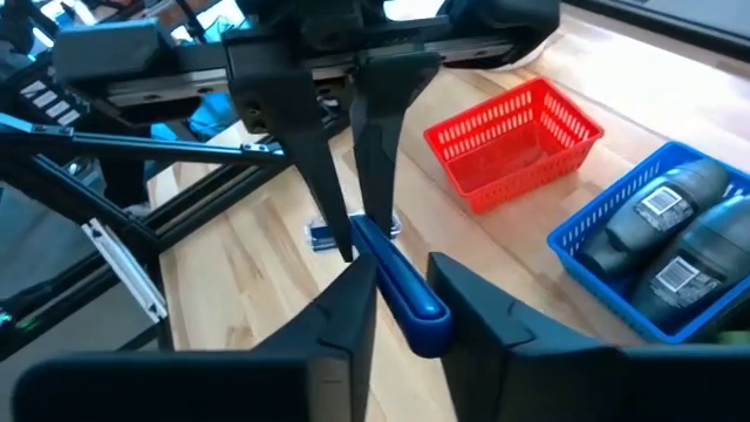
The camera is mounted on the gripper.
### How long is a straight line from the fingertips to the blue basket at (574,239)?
28.6cm

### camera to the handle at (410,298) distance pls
8.6cm

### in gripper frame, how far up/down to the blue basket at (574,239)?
down 8.8cm

